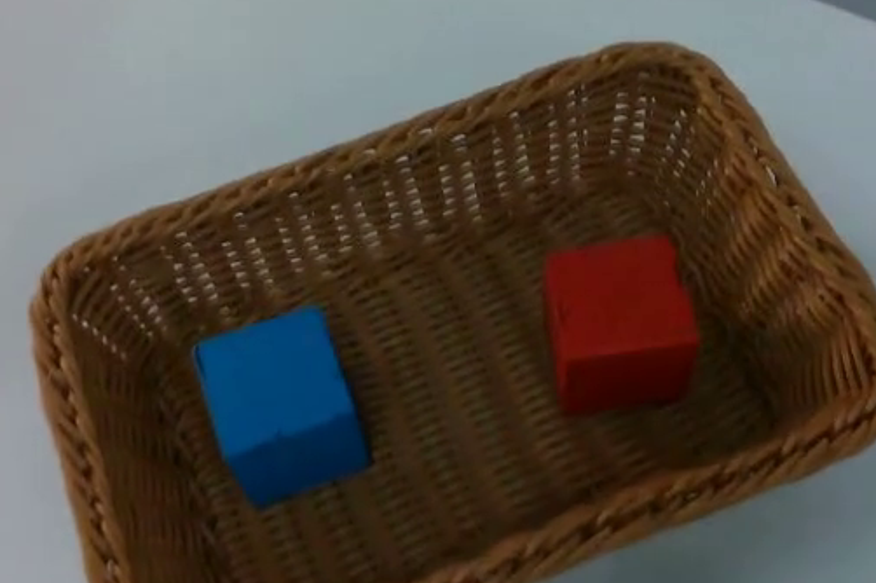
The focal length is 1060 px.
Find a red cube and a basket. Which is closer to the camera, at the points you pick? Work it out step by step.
Red cube: at (622, 320), depth ≈ 38.5 cm
Basket: at (416, 229), depth ≈ 45.3 cm
Compare the depths: 38.5 < 45.3
Closer to the camera: red cube
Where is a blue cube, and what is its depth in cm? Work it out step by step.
Location: (273, 377)
Edges: (253, 325), (307, 488)
Size in pixels = √((307 - 253)² + (488 - 325)²) = 172 px
Physical size ≈ 6.7 cm
Distance = focal length × physical size / size in pixels = 1060 × 6.7 / 172 = 41.3 cm
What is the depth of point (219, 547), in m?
0.411
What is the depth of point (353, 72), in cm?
52.7
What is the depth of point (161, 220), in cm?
41.6
